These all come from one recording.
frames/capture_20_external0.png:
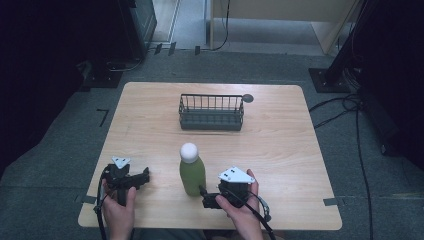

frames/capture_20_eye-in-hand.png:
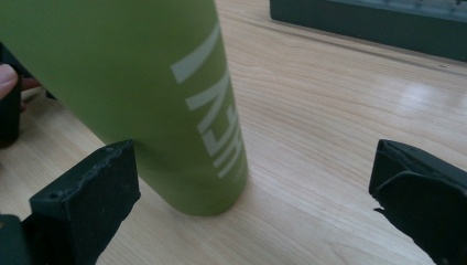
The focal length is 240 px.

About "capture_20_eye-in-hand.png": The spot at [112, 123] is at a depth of 8.6 centimeters.
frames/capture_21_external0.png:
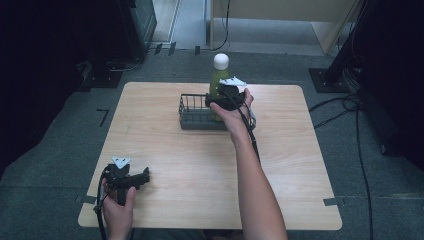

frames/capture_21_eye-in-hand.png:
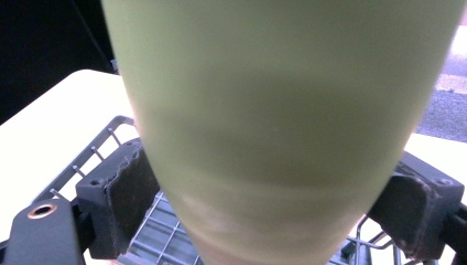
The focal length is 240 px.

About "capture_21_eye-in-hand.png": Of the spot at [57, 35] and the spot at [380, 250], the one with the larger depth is the spot at [57, 35].
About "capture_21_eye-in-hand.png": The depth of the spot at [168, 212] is 22.8 centimeters.
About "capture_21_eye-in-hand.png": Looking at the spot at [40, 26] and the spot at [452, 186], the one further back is the spot at [40, 26].
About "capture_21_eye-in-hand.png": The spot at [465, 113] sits 120.1 centimeters from the camera.
